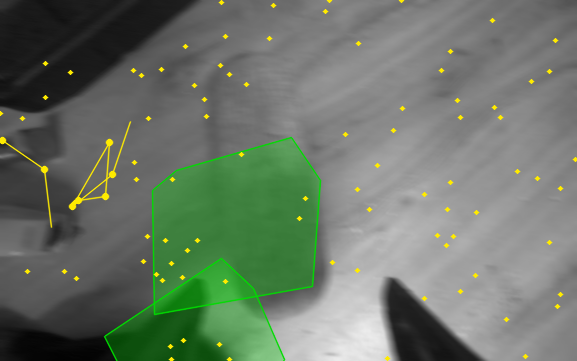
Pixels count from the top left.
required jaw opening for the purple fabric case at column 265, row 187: 0.07 m.
